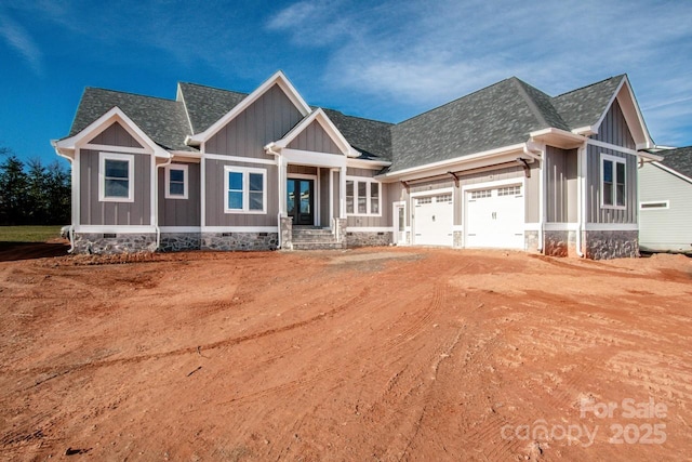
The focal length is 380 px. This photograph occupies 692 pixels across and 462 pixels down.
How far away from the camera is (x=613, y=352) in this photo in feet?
12.5

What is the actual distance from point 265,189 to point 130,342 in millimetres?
10713

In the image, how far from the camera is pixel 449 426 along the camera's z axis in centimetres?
265

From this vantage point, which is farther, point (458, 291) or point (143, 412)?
point (458, 291)

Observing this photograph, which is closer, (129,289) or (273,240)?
(129,289)

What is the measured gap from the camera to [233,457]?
2.40 meters

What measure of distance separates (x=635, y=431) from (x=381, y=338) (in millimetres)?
2408

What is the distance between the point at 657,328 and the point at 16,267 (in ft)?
42.2

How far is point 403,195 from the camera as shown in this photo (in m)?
17.6

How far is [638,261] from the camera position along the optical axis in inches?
503

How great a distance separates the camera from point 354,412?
9.36 ft

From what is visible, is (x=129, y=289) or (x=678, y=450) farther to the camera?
(x=129, y=289)

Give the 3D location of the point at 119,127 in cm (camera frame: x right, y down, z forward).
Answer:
(-716, -328, 1187)

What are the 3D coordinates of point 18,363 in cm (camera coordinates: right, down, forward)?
(-343, 138, 393)

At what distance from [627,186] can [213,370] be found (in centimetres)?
1684

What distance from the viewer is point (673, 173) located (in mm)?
19375

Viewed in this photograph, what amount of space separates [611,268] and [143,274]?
1222 cm

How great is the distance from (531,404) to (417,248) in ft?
41.5

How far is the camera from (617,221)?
1417cm

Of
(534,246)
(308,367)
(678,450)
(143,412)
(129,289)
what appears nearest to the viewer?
(678,450)

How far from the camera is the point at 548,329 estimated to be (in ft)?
14.9

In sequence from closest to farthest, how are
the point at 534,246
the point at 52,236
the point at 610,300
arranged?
the point at 610,300
the point at 534,246
the point at 52,236

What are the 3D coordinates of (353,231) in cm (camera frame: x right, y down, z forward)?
(32, 0, 1706)
